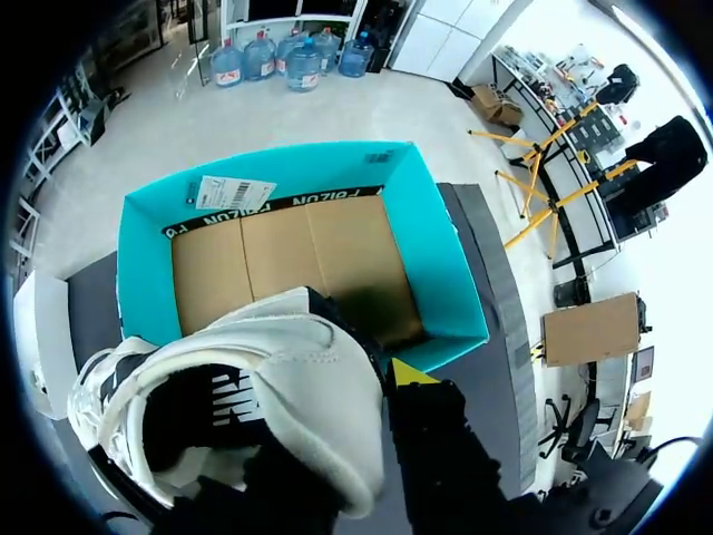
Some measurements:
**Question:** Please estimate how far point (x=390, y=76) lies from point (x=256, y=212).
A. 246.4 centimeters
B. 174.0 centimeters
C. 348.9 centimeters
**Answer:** A. 246.4 centimeters

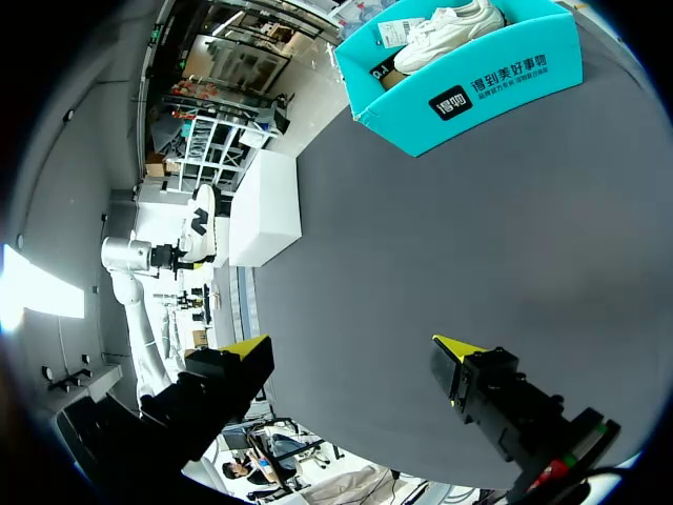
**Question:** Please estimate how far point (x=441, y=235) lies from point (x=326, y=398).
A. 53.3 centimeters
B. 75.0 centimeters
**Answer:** A. 53.3 centimeters

